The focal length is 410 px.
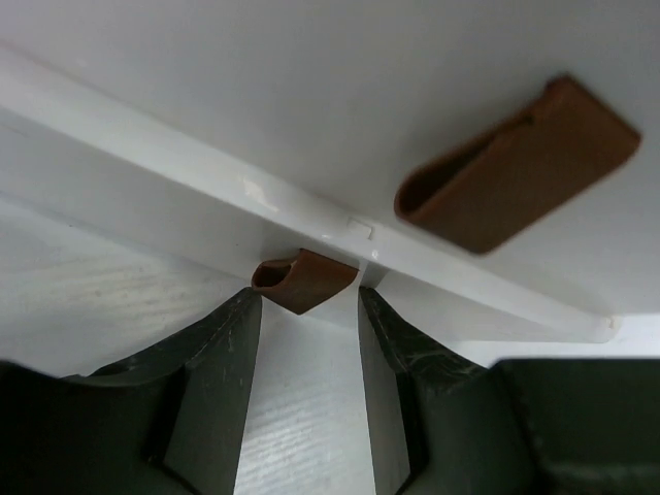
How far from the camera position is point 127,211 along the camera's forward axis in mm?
121

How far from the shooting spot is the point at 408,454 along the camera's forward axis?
0.222 ft

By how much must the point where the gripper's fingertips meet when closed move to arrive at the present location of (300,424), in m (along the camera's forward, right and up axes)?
(0.023, -0.004, -0.057)

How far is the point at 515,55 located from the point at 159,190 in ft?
0.27

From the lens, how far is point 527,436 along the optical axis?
0.04m

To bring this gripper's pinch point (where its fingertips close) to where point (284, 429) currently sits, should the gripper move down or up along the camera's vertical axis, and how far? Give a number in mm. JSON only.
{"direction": "down", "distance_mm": 58}

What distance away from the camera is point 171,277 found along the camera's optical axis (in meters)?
0.16

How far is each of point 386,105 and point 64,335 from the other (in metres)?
0.13

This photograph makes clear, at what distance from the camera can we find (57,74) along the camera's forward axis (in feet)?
0.27

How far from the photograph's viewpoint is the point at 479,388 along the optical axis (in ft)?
0.13

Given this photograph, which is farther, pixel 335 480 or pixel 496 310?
pixel 335 480

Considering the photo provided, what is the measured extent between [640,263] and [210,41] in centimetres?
11.6

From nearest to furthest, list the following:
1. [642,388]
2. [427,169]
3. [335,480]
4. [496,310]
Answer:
[642,388]
[427,169]
[496,310]
[335,480]

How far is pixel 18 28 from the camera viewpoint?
0.241 ft

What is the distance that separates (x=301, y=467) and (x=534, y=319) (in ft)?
0.36

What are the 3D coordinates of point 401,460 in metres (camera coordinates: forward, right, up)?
(0.074, 0.015, -0.039)

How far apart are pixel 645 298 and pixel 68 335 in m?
0.19

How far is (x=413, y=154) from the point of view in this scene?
80 mm

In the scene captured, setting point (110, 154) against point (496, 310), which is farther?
point (496, 310)

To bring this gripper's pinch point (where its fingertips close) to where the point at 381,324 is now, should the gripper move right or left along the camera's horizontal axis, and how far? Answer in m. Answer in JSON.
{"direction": "right", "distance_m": 0.021}

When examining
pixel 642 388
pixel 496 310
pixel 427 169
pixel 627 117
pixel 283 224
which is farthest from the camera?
pixel 496 310

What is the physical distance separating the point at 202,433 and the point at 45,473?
0.04 m

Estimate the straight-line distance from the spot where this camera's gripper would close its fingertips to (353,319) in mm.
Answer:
40

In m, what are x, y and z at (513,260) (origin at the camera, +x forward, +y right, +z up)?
(0.121, 0.057, -0.003)

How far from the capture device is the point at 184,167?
9.3cm

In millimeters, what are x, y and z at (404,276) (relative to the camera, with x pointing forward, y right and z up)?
(123, 25, -8)

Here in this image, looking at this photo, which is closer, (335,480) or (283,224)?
(283,224)
